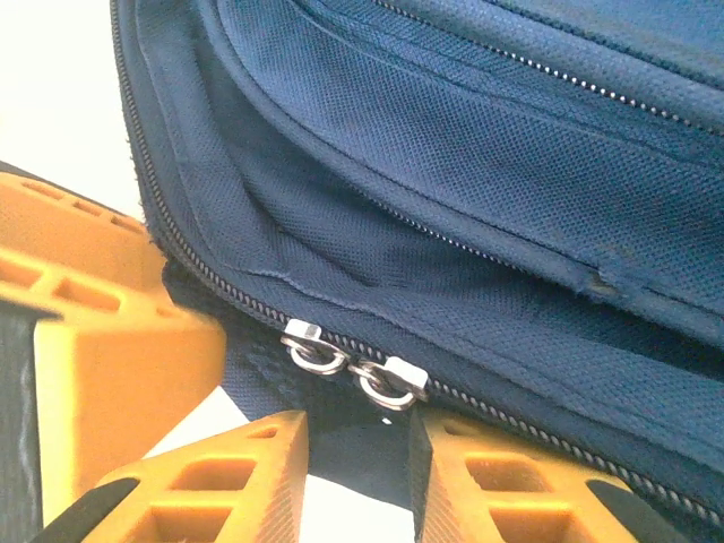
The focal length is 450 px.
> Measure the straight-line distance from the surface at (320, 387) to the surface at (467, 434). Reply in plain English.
The 3D distance between the surface at (320, 387) and the surface at (467, 434) comes to 34mm.
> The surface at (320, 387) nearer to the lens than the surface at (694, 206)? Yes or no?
No
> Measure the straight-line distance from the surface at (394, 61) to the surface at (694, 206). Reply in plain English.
The direct distance between the surface at (394, 61) and the surface at (694, 206) works out to 60mm.
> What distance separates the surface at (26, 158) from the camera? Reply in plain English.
The surface at (26, 158) appears at a camera distance of 215mm.
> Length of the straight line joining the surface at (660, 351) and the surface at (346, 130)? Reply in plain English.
The distance of the surface at (660, 351) from the surface at (346, 130) is about 76mm.
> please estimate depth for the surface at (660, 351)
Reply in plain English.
The camera is separated from the surface at (660, 351) by 81mm.
